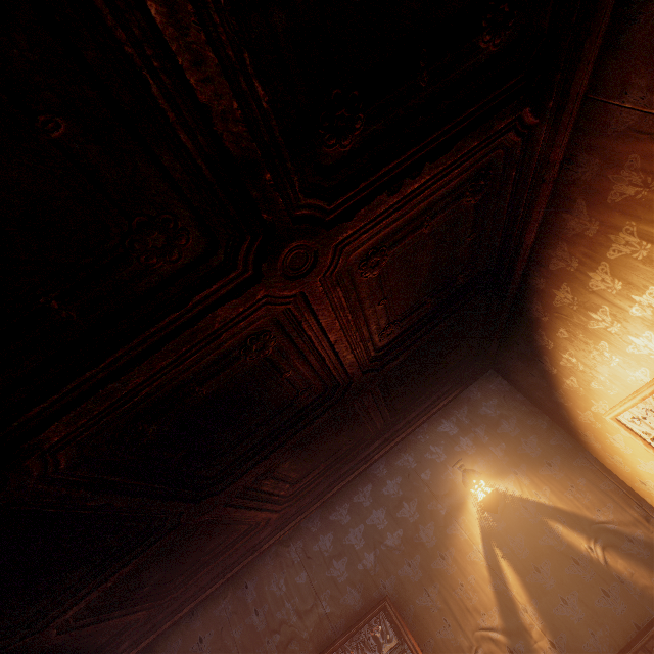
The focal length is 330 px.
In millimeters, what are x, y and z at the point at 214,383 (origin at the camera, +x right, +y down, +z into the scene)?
(-700, 352, 2027)

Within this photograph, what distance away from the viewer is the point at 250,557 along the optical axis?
4578 mm

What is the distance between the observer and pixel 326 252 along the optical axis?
6.03 ft

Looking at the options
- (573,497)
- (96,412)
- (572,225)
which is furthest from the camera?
(573,497)

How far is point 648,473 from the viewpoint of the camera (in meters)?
3.51

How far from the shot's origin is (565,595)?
363 centimetres

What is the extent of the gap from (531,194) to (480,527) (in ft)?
12.9

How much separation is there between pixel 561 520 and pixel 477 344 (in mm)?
2302

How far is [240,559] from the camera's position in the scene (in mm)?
4629

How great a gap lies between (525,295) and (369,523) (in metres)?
3.53

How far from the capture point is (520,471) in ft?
14.2

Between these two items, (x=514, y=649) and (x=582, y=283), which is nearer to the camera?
(x=582, y=283)

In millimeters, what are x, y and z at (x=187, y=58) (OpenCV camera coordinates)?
(-425, -817, 996)

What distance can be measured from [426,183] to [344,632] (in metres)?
4.93

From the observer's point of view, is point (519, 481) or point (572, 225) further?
point (519, 481)

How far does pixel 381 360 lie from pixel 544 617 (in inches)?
135

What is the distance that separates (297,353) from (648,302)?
2544 millimetres

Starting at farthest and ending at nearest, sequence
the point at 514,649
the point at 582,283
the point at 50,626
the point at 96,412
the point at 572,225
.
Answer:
the point at 514,649, the point at 50,626, the point at 582,283, the point at 572,225, the point at 96,412

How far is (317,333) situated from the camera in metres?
2.29

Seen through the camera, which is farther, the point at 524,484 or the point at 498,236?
the point at 524,484

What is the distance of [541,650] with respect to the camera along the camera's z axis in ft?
11.4

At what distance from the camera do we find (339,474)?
15.8ft

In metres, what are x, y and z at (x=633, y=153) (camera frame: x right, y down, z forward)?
(1.76, -1.00, 1.89)
